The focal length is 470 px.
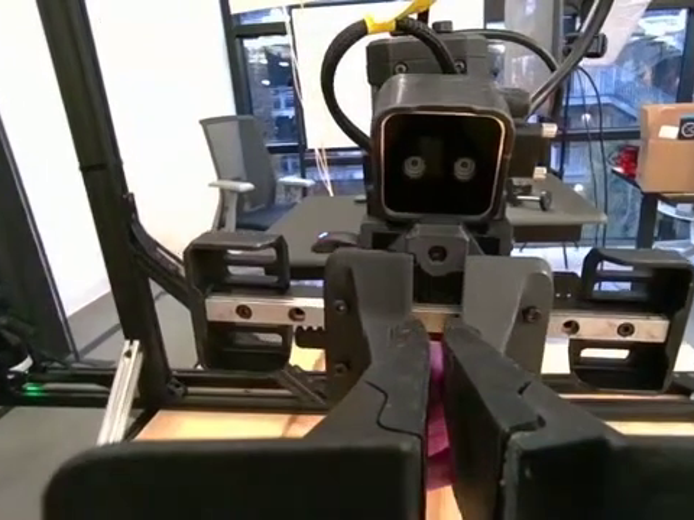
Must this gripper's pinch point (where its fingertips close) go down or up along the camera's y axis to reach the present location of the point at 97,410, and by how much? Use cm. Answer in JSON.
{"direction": "down", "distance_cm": 19.0}

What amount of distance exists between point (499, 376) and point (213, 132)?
9.385 feet

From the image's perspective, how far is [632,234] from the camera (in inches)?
117.63

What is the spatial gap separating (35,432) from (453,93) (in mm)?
2446

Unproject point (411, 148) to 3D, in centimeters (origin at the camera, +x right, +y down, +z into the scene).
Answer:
(2.4, -4.1, 17.1)

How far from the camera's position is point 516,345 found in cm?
15.3

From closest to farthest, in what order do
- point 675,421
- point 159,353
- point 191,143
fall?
point 675,421
point 159,353
point 191,143

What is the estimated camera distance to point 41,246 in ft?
7.810

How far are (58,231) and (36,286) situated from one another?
0.397 m

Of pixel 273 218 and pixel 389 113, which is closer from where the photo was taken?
pixel 389 113

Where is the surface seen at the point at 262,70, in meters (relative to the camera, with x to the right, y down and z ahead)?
(-0.602, -1.378, 3.453)

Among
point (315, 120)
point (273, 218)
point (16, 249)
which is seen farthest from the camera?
point (315, 120)

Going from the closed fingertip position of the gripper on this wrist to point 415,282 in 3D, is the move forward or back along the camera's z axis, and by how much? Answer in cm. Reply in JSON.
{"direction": "forward", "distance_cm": 6.7}

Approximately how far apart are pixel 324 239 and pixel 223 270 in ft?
2.788

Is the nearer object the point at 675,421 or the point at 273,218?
the point at 675,421

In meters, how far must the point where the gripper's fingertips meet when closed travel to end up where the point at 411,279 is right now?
0.047

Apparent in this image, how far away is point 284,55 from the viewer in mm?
3373

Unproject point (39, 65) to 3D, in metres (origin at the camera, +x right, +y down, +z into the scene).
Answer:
(-1.504, -0.959, 2.448)

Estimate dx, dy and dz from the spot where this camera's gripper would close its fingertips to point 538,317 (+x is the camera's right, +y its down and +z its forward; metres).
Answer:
(0.042, 0.001, 0.043)

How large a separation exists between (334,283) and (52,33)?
52.2 cm

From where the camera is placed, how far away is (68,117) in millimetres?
542

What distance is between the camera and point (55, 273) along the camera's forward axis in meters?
2.677

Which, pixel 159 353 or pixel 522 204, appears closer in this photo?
pixel 159 353

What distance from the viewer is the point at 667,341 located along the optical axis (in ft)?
0.537

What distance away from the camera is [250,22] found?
11.141ft

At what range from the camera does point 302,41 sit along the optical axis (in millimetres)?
3026

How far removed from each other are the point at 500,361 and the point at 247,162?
2.949 metres
